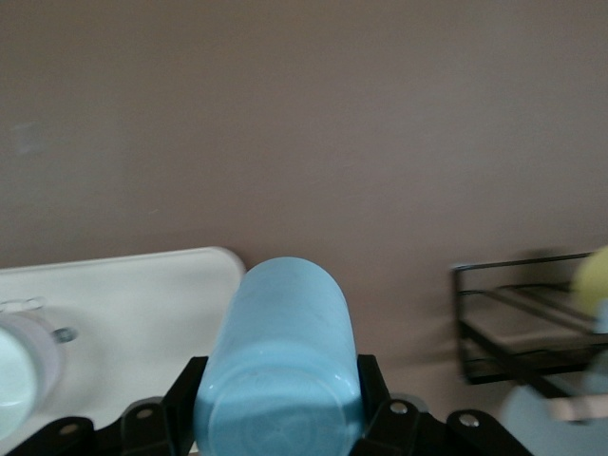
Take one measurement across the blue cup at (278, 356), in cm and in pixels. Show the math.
Actual size ≈ 5.7 cm
Endpoints: (209, 356), (356, 356)
Apparent size = 356 - 209 = 147 px
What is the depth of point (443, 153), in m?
0.388
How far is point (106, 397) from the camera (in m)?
0.395
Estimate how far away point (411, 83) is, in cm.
38.0
